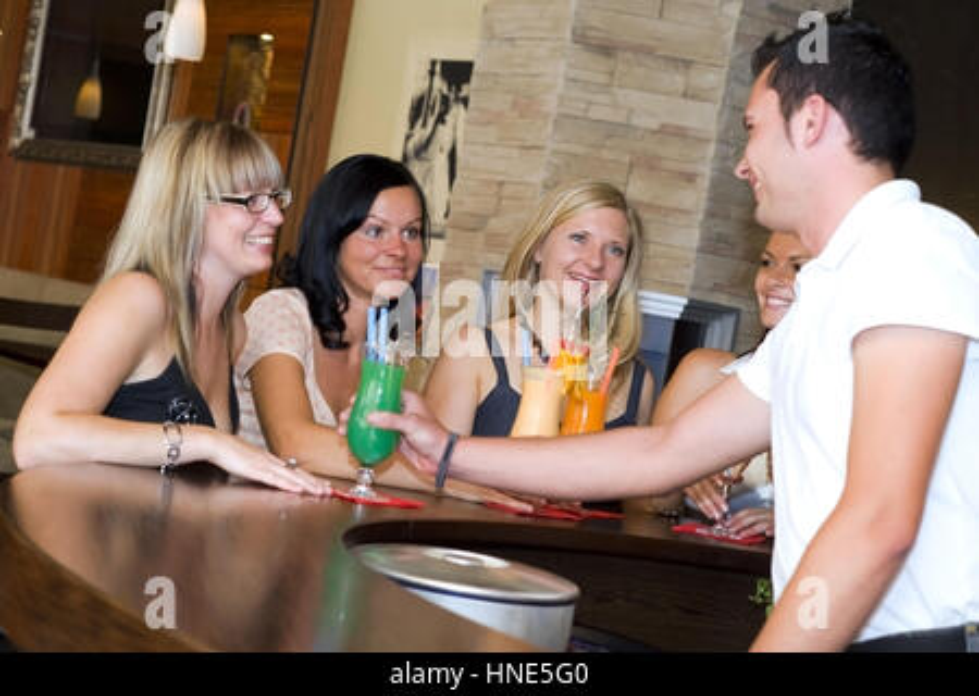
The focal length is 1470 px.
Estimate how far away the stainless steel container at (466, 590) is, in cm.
166.0
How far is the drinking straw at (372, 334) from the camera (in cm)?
234.2
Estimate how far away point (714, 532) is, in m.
2.732
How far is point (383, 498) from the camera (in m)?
2.365
